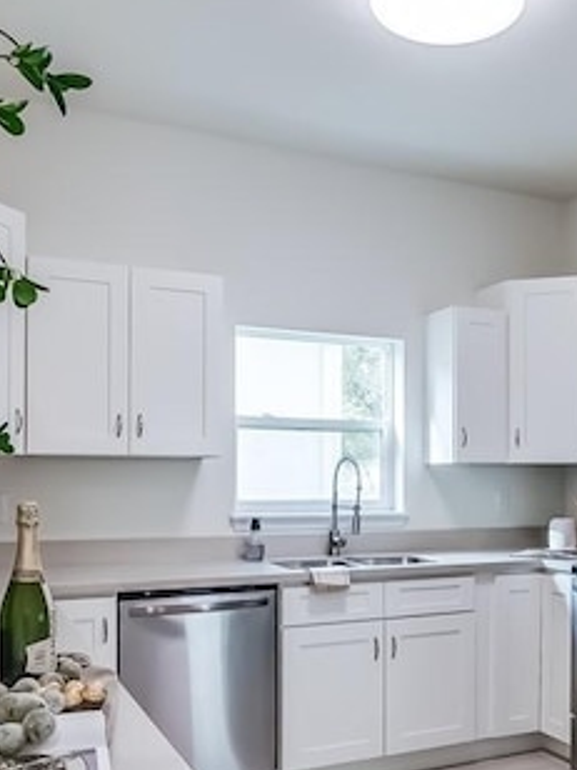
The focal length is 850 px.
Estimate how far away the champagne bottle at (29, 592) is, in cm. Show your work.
Endpoints: (26, 502), (26, 678)
Real size ≈ 29.5 cm
Apparent size = 678 − 502 = 176 px
Depth = focal length × real size / apparent size = 850 × 29.5 / 176 = 142.5 cm
